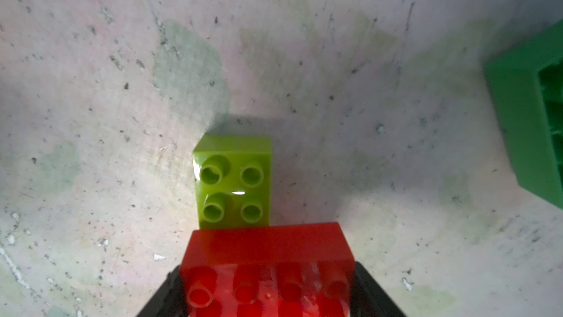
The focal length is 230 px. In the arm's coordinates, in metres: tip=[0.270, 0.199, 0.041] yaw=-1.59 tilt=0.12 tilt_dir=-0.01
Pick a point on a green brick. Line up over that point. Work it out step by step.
Green brick: pixel (538, 77)
Spot straight below the gripper: (263, 272)
Error right in the picture ≈ 0.094 m
Error up in the picture ≈ 0.073 m
Picture right, in the arm's axes = (cos(yaw), sin(yaw)) = (cos(-1.59), sin(-1.59)) = (-0.019, -1.000)
Picture up, in the arm's axes = (-sin(yaw), cos(yaw)) = (1.000, -0.019)
Move = error right × picture right + error up × picture up = 0.094 × (-0.019, -1.000) + 0.073 × (1.000, -0.019) = (0.071, -0.095) m
Goal = tip + move = (0.270, 0.199) + (0.071, -0.095) = (0.341, 0.104) m
Distance to move = √(0.071² + (-0.095)²) = 0.119 m
Lined up already (within 0.02 m)? 0.119 ≥ 0.02, so no
